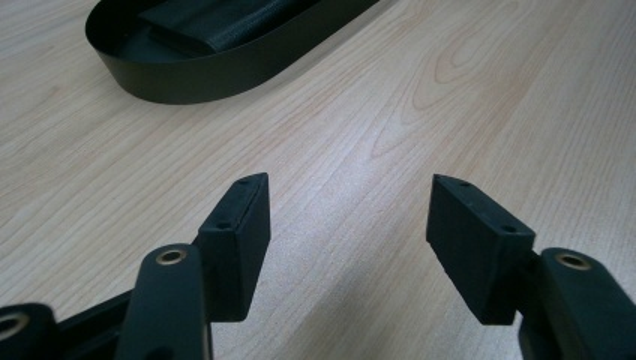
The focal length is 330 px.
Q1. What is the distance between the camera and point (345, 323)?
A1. Approximately 12.5cm.

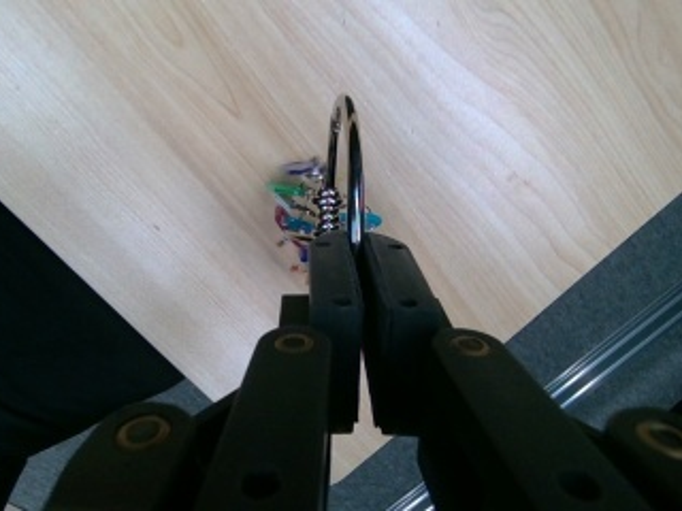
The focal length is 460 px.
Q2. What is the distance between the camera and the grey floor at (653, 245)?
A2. Approximately 110.7cm.

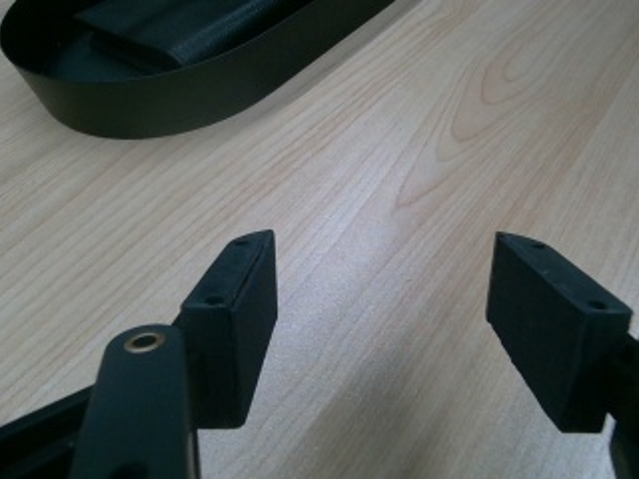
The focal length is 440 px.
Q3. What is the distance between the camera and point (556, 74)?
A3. Approximately 20.5cm.

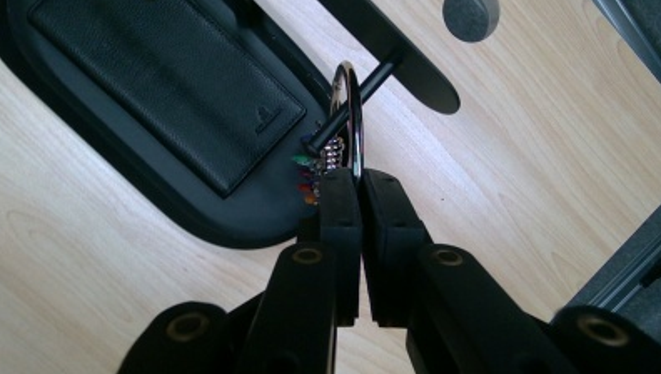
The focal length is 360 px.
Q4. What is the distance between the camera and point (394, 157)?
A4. Approximately 30.6cm.

